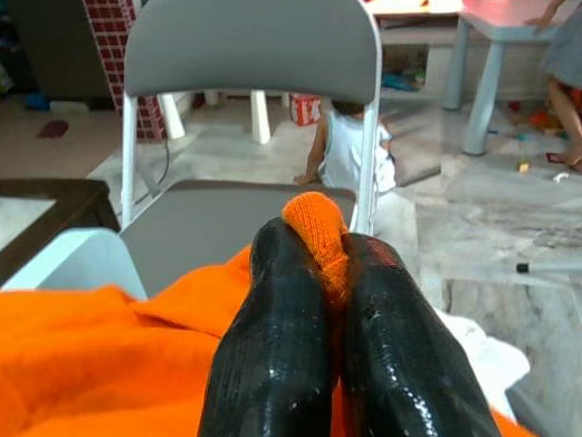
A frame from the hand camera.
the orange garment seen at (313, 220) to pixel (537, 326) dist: 45.4 inches.
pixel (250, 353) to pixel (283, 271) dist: 0.6 inches.
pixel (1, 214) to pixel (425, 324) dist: 35.9 inches.
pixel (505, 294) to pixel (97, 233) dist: 42.1 inches.
